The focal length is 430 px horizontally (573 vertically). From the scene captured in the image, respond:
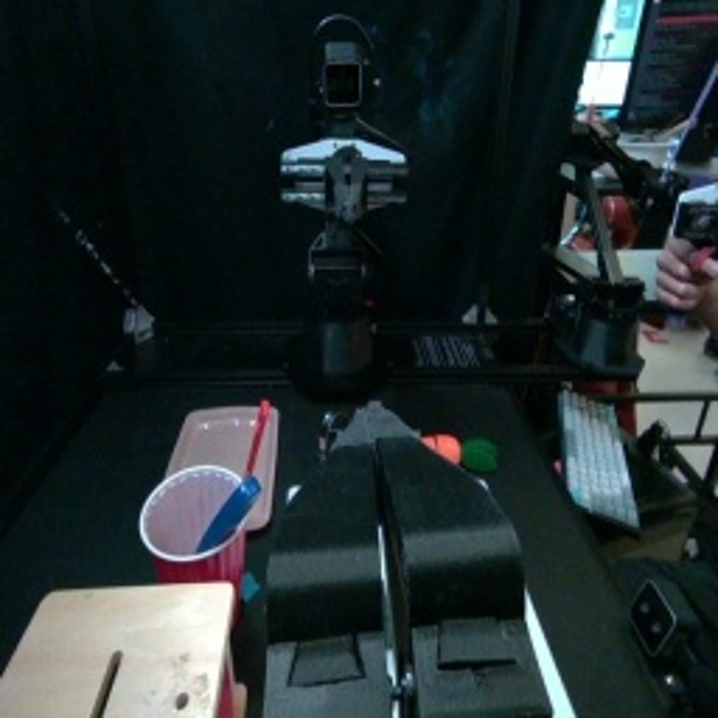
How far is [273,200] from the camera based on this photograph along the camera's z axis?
0.95 meters

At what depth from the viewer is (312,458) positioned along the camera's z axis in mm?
680
